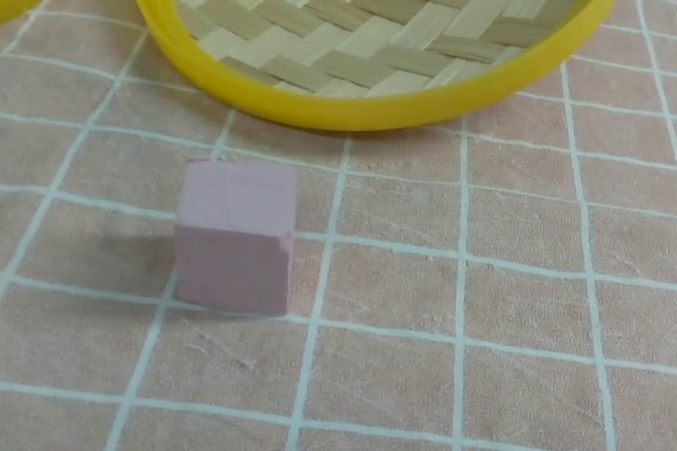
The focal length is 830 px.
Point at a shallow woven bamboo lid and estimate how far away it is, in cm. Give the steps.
Location: (327, 35)
Edge pixels: (191, 35), (545, 35)
Apparent span = 545 - 191 = 354 px
Real span ~ 15.4 cm
Depth = focal length * real span / apparent span = 830 * 15.4 / 354 = 36.1 cm
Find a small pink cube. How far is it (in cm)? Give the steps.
Location: (238, 197)
Edge pixels: (228, 311), (240, 162)
Apparent span = sqrt((240 - 228)**2 + (311 - 162)**2) = 149 px
Real span ~ 4.8 cm
Depth = focal length * real span / apparent span = 830 * 4.8 / 149 = 26.7 cm
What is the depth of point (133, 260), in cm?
27.9
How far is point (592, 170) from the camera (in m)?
0.35
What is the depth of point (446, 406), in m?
0.26
